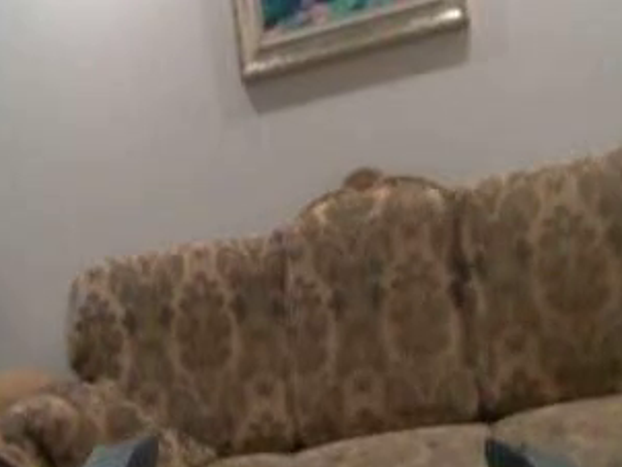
Q1. The spot at (386, 85) or the spot at (402, 239), farther from camera?
A1. I'd go with the spot at (386, 85).

Q2. In this picture, how far from the camera is the spot at (196, 305)?
A2. Close to 213 cm.

Q3. The spot at (530, 151) — depth?
A3. 229 cm or so.

Q4. how far away is the spot at (386, 85) from the spot at (388, 192)
A4. Roughly 38 cm.

Q5. Depth ordering question: the spot at (559, 219) in front of the spot at (110, 21) relative to the camera? (yes/no)
A5. yes

Q6. Determine whether the spot at (388, 192) is positioned at a distance of less than 400 cm from the camera. (yes/no)
A6. yes

